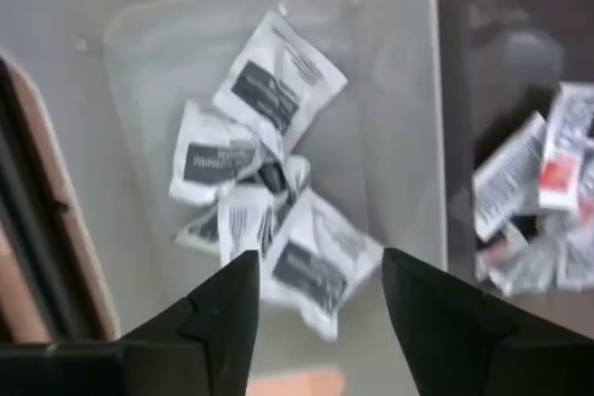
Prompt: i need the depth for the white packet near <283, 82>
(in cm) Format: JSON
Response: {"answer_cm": 18.3}

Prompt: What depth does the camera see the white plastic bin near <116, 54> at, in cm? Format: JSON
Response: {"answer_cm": 17.6}

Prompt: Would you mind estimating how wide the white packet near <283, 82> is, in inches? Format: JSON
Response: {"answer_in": 1.9}

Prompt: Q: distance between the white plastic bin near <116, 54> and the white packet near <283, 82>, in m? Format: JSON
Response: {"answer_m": 0.083}

